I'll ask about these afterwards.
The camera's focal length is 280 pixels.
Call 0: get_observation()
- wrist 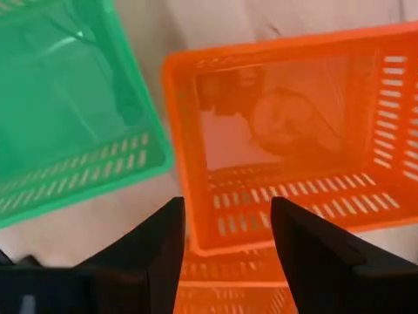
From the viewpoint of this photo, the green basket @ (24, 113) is 179 millimeters away.
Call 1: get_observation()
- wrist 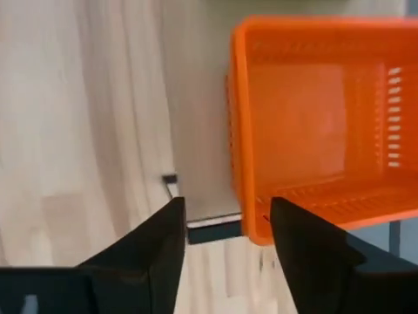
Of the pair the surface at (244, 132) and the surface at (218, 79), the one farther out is the surface at (218, 79).
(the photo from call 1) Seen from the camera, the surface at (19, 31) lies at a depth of 289 millimeters.
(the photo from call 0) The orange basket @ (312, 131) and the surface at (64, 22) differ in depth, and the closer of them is the surface at (64, 22).
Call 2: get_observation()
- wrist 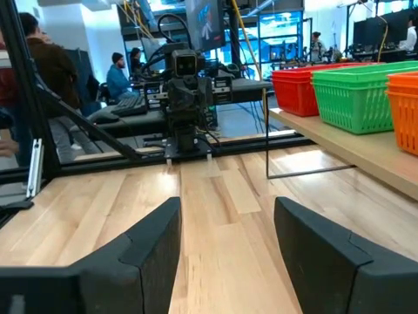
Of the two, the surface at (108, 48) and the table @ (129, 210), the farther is the surface at (108, 48).
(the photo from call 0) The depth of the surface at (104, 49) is 170 millimeters.
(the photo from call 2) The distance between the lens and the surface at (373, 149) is 278 millimeters.
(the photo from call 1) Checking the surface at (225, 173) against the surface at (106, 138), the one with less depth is the surface at (225, 173).
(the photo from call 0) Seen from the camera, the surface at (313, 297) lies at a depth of 76 millimeters.
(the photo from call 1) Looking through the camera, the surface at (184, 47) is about 187 millimeters away.
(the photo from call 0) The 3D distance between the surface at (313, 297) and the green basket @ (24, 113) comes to 192 millimeters.
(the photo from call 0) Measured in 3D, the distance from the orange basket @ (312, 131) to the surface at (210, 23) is 100 millimeters.
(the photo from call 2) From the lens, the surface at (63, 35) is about 4071 millimeters away.
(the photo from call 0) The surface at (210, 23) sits 172 millimeters from the camera.
